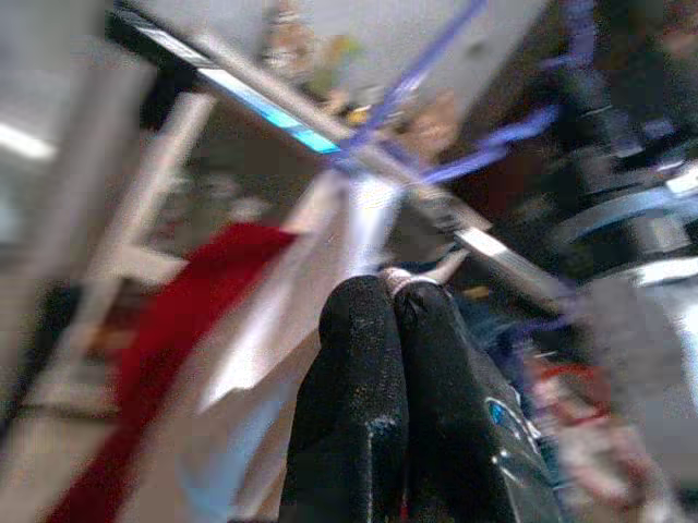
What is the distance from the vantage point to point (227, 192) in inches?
35.56

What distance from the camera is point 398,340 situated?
71 mm

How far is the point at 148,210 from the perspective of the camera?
864mm

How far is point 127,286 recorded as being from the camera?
0.852m

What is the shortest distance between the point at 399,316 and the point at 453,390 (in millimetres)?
24

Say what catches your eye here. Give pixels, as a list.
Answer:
- white garment (293, 326)

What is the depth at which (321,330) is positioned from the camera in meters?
0.079

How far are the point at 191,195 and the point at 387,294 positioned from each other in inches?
34.79

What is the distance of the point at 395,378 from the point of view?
0.061m

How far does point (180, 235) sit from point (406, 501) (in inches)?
37.00

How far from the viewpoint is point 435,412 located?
0.193 feet

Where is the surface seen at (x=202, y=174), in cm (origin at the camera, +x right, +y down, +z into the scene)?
(-29.7, -16.8, 87.8)

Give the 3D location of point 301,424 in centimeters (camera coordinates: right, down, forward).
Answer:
(-0.7, 2.3, 6.2)

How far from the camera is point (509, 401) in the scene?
0.061 meters
